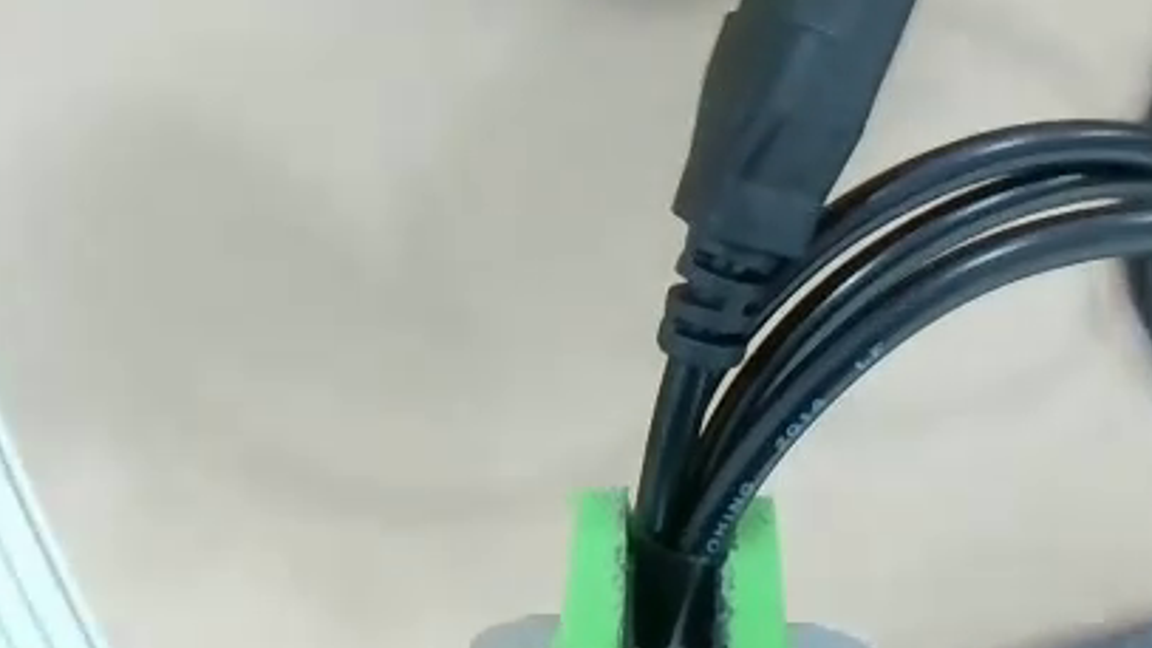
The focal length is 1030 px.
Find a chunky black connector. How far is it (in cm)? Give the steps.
Position in the image: (805, 49)
Edges: (717, 42), (869, 105)
Span in the image = √((869 - 717)² + (105 - 42)²) = 165 px
Real span ≈ 1.8 cm
Distance from the camera = focal length · real span / span in the image = 1030 · 1.8 / 165 = 11.2 cm
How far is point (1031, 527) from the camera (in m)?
0.342
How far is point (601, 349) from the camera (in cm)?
31.0
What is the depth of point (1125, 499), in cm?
34.2
